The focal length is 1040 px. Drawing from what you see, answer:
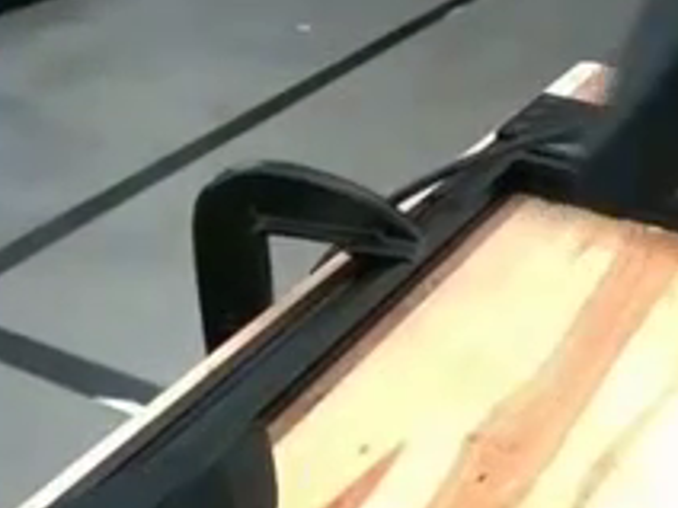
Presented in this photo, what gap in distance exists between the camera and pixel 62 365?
191.3 centimetres

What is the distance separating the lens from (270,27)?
3.383 metres

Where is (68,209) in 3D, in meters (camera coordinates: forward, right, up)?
(2.423, -0.560, 0.094)

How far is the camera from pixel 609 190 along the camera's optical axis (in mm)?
121

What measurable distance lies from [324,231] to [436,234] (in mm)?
49

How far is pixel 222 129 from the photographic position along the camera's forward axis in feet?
8.973

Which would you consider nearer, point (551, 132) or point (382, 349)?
point (382, 349)

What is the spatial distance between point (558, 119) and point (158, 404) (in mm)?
276

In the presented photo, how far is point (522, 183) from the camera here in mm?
518

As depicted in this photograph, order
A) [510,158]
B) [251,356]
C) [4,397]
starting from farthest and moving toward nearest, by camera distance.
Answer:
[4,397] > [510,158] > [251,356]

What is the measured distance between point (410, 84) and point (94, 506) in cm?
289.3

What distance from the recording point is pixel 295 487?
350mm

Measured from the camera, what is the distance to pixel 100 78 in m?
3.068

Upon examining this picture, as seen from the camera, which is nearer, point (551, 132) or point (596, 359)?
point (596, 359)

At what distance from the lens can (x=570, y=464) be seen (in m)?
0.348

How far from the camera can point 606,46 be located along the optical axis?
3163 millimetres

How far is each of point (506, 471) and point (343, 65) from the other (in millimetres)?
2797

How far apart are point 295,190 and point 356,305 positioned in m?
0.061

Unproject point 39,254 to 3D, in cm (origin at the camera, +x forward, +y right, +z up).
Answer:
(226.4, -57.8, -0.3)

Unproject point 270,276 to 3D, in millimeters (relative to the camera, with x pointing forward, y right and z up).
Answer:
(467, -27, -10)

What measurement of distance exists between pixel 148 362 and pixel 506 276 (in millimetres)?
1507

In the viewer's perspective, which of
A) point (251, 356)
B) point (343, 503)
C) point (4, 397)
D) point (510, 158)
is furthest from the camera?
point (4, 397)

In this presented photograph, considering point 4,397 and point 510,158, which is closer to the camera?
point 510,158
